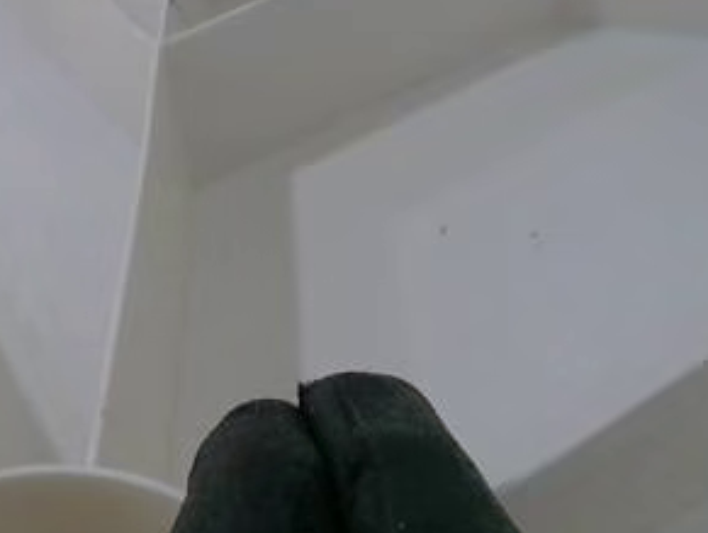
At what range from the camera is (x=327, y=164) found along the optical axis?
19.9cm

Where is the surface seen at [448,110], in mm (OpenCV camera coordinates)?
(19, -32, 209)

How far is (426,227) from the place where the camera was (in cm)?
18.0

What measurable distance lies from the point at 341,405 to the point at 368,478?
0.041 ft

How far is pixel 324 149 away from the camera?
0.664 feet

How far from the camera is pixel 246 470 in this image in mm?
74

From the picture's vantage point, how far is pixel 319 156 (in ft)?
0.660

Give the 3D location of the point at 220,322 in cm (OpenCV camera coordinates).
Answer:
(-2.2, 0.9, 16.2)

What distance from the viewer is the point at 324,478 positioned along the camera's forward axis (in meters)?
0.077

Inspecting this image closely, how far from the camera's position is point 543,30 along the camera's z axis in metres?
0.229

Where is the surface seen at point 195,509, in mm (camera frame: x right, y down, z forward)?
(-12, 18, 72)

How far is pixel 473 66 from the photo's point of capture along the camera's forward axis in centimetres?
22.1

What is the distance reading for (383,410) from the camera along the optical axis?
85 mm
